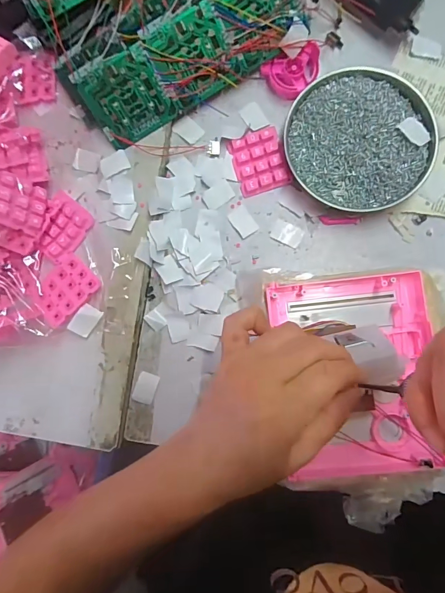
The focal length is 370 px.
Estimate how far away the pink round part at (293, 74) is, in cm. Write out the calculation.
Endpoints: (261, 76), (319, 47)
Physical size ≈ 6.4 cm
Size in pixels = √((319 − 261)² + (76 − 47)²) = 65 px
Depth = focal length × physical size / size in pixels = 370 × 6.4 / 65 = 36.4 cm
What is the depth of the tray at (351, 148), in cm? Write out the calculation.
Endpoints: (281, 139), (438, 139)
Physical size ≈ 15.0 cm
Size in pixels = 438 − 281 = 157 px
Depth = focal length × physical size / size in pixels = 370 × 15.0 / 157 = 35.4 cm
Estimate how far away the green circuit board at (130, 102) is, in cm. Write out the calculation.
Endpoints: (97, 58), (140, 140)
Physical size ≈ 8.7 cm
Size in pixels = √((140 − 97)² + (140 − 58)²) = 93 px
Depth = focal length × physical size / size in pixels = 370 × 8.7 / 93 = 34.6 cm
